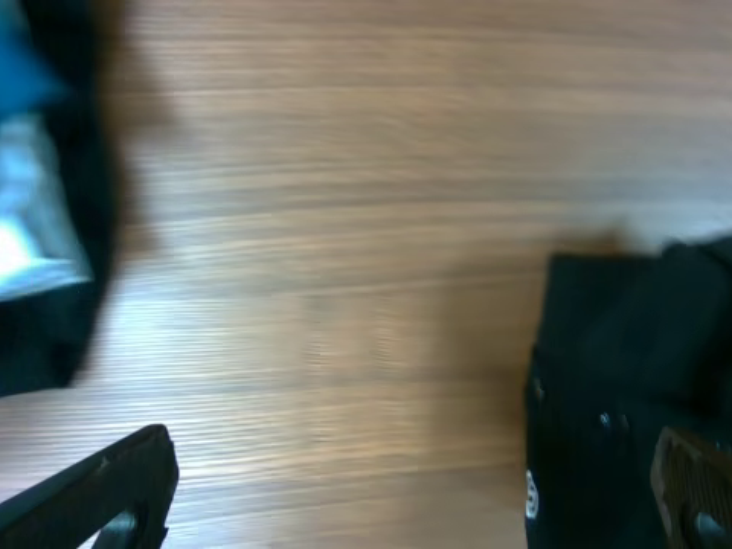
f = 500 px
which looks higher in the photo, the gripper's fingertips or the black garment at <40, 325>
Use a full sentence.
The black garment at <40, 325> is higher in the photo.

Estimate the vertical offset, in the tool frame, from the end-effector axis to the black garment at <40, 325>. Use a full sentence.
In the gripper's own frame, the vertical correction needed to align with the black garment at <40, 325> is 5.0 cm down.

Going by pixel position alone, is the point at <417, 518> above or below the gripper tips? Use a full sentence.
In the photo, the point at <417, 518> is below the gripper tips.

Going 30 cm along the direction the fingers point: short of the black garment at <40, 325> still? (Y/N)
N.

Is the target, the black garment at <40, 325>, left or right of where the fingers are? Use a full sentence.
To reach the black garment at <40, 325>, the hand has to go left.

